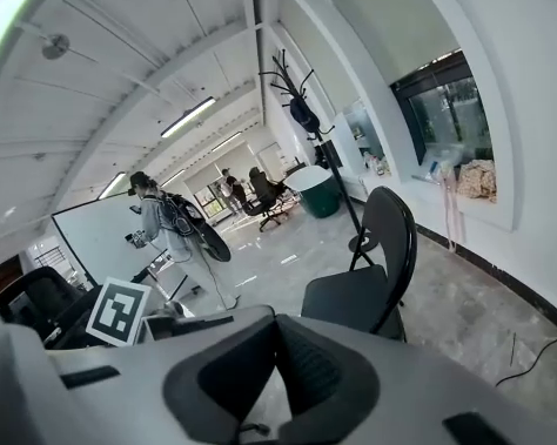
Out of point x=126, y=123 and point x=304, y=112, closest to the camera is point x=304, y=112.
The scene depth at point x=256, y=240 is 3.18 metres.
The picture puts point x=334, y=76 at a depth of 1.43 metres.
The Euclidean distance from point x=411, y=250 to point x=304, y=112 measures 1.20 metres.
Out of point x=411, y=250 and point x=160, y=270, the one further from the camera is point x=160, y=270.
